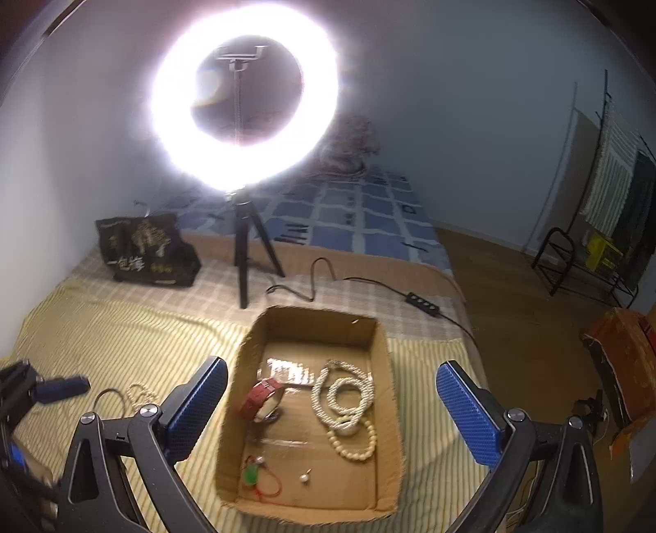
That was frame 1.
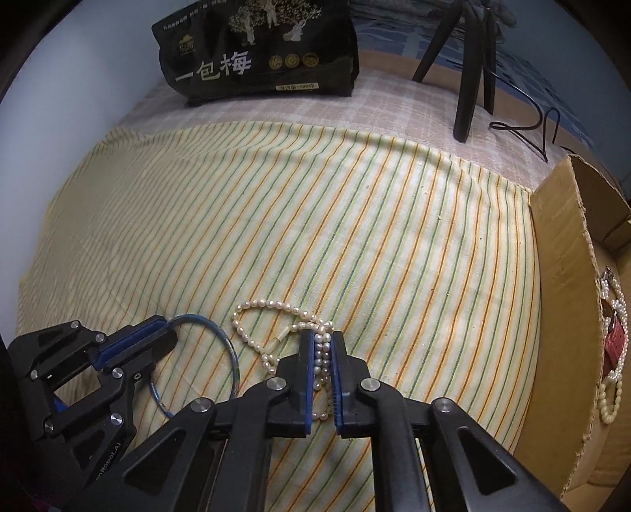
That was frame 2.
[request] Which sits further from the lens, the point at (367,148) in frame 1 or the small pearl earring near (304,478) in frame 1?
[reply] The point at (367,148) in frame 1
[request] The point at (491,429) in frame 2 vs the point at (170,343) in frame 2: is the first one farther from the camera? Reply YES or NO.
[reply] NO
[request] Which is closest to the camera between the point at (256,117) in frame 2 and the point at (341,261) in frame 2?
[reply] The point at (341,261) in frame 2
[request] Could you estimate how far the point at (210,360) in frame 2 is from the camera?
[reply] 12.2 centimeters
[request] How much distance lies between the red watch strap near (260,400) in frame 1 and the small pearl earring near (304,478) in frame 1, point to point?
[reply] 10.3 centimeters
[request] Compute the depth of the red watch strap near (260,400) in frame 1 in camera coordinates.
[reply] 23.9 centimeters
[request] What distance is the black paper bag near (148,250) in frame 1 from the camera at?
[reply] 39.2 centimeters
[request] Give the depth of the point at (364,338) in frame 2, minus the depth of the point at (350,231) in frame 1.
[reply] -59.5 centimeters
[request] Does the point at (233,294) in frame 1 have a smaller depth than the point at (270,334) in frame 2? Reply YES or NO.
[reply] NO
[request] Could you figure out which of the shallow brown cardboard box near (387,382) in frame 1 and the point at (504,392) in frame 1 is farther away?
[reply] The point at (504,392) in frame 1
